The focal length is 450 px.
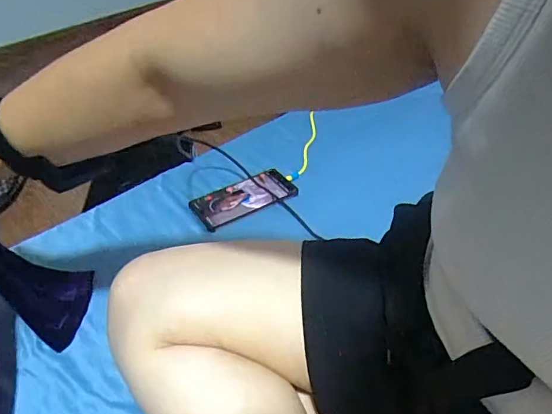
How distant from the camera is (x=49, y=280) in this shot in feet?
1.81

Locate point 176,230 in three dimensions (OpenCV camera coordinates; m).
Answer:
(-0.153, 0.035, 0.675)

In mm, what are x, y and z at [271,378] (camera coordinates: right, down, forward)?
(-4, 153, 402)

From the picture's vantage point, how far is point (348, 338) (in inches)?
16.66

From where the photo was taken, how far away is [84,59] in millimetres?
295

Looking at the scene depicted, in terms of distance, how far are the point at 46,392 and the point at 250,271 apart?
0.877 ft

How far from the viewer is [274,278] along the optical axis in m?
0.45

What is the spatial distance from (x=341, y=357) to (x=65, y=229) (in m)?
0.50

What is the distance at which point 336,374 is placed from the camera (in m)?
0.42

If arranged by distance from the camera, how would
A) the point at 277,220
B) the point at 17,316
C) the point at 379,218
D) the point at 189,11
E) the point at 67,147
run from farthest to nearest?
the point at 379,218 → the point at 277,220 → the point at 17,316 → the point at 67,147 → the point at 189,11

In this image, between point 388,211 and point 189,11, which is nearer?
point 189,11

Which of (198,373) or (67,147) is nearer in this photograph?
(67,147)

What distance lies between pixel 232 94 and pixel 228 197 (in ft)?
1.48

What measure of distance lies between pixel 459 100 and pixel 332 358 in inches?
11.16

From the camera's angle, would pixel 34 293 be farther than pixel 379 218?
No

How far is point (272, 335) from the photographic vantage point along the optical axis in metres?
0.43

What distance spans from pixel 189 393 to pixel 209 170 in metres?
0.47

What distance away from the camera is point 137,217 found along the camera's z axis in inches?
27.59

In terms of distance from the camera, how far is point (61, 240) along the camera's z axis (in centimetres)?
66.5

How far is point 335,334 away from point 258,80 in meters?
0.26

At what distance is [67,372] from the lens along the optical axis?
0.50m

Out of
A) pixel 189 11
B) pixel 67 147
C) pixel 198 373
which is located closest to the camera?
pixel 189 11

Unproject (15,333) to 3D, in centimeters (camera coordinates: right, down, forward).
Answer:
(-29.1, 14.2, 48.4)
